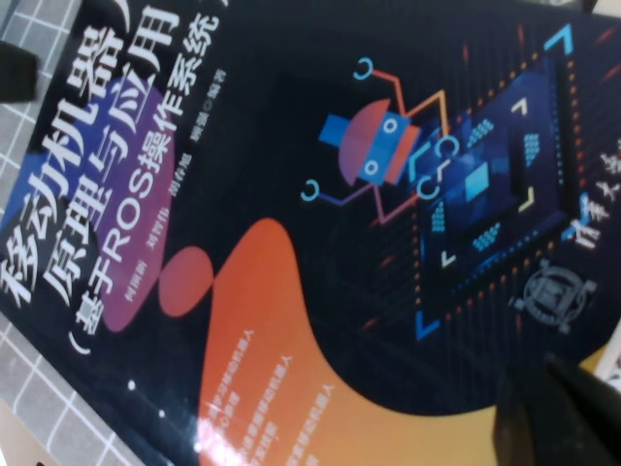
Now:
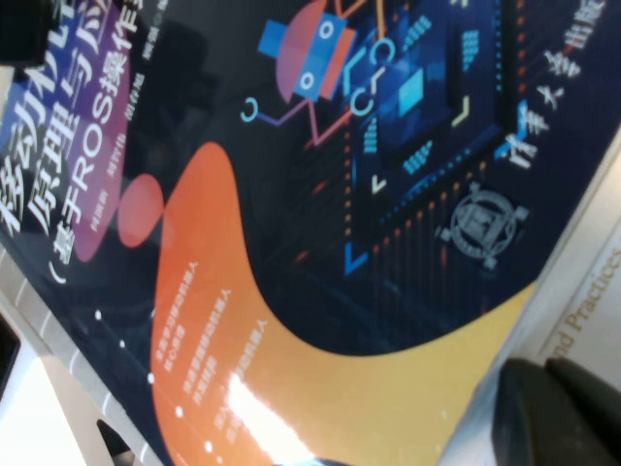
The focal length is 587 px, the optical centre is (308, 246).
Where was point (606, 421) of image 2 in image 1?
on the gripper
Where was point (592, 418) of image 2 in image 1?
on the gripper
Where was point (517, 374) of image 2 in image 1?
on the gripper
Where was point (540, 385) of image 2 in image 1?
on the gripper
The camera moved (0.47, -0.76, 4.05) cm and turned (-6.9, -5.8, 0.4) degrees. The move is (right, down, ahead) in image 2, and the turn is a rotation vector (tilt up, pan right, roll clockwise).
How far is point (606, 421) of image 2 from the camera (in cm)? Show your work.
Match in image 1: it moves with the camera, so can't triangulate
Depth ≈ 9.2 cm
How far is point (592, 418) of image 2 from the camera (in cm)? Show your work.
Match in image 1: it moves with the camera, so can't triangulate
Depth ≈ 9.4 cm
